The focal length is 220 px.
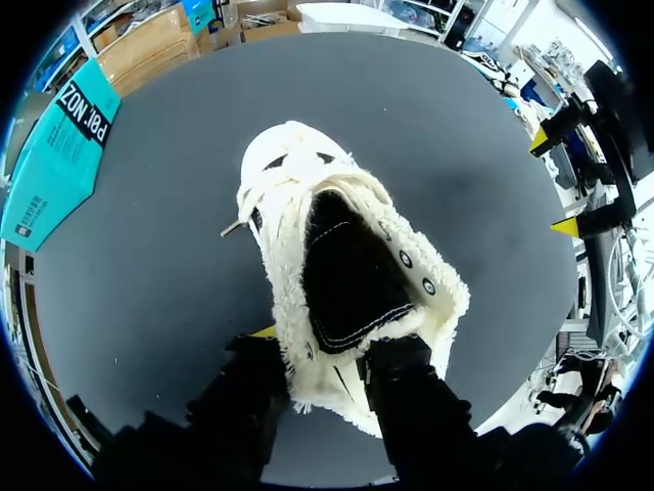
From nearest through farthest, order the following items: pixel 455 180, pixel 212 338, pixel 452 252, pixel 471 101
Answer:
pixel 212 338
pixel 452 252
pixel 455 180
pixel 471 101

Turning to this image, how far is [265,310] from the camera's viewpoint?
0.163m

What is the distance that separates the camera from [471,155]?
232mm

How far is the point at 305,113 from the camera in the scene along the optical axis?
216 millimetres

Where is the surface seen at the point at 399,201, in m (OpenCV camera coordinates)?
(0.068, -0.038, 0.199)

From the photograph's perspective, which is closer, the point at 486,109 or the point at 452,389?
the point at 452,389

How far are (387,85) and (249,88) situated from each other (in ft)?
0.639

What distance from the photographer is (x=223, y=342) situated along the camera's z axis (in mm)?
152

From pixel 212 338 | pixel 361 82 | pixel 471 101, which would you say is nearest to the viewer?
pixel 212 338

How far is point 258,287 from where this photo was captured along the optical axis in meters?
0.167

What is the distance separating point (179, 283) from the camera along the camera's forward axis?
0.159 m

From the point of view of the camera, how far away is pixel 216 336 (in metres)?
0.153

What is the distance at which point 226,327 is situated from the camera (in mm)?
156

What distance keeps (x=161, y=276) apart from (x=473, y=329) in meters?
0.317

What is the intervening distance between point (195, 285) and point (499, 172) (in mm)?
401

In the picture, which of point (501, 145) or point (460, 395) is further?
point (501, 145)

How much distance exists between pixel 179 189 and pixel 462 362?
0.345m

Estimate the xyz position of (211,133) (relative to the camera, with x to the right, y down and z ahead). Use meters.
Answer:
(-0.137, -0.124, 0.201)

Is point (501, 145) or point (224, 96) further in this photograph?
point (501, 145)

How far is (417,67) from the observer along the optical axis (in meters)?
0.280

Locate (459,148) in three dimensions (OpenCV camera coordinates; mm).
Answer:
(173, -122, 231)

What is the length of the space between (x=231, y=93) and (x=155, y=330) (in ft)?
0.972

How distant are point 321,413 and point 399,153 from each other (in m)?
0.269
